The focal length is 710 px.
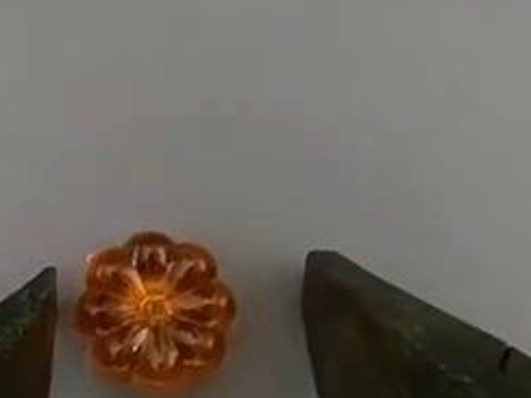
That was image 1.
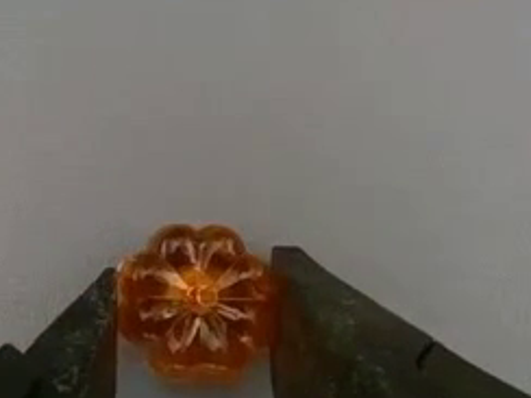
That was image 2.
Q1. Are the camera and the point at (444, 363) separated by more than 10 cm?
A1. No

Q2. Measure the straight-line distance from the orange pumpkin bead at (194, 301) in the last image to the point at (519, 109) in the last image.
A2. The 3D distance between the orange pumpkin bead at (194, 301) in the last image and the point at (519, 109) in the last image comes to 6.4 cm.

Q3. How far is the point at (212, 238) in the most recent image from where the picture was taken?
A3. The point at (212, 238) in the most recent image is at a depth of 10.1 cm.

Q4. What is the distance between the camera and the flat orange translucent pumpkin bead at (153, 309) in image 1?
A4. The camera's distance to the flat orange translucent pumpkin bead at (153, 309) in image 1 comes out to 10.6 cm.

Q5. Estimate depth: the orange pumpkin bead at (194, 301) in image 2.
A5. Along the camera's viewing axis, the orange pumpkin bead at (194, 301) in image 2 is 9.9 cm out.

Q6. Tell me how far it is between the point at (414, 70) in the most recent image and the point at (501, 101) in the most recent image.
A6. Straight-line distance, the point at (414, 70) in the most recent image to the point at (501, 101) in the most recent image: 1.5 cm.

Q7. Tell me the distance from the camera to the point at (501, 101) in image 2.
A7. The distance from the camera to the point at (501, 101) in image 2 is 12.7 cm.

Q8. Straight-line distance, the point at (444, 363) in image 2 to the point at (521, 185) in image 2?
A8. The point at (444, 363) in image 2 and the point at (521, 185) in image 2 are 5.6 cm apart.

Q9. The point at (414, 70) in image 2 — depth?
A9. The estimated depth of the point at (414, 70) in image 2 from the camera is 12.5 cm.

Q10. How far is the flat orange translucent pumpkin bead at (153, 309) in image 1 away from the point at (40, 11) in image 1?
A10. The real-world distance between the flat orange translucent pumpkin bead at (153, 309) in image 1 and the point at (40, 11) in image 1 is approximately 5.4 cm.

